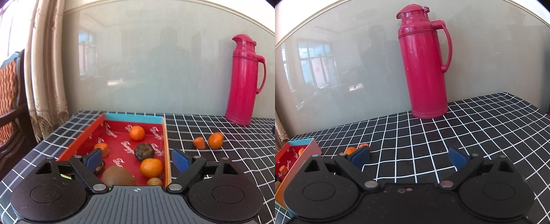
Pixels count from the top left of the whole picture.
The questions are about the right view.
The 3D distance between the tall pink thermos jug near (423, 69) and the spot at pixel (426, 60) comes to 3 centimetres.
The range from the camera to the black-and-white checked tablecloth near (481, 124) is 31 centimetres.
Measured from the camera, the tall pink thermos jug near (423, 69) is 35 centimetres away.
The distance between the lens and the spot at pixel (465, 120) is 35 centimetres.
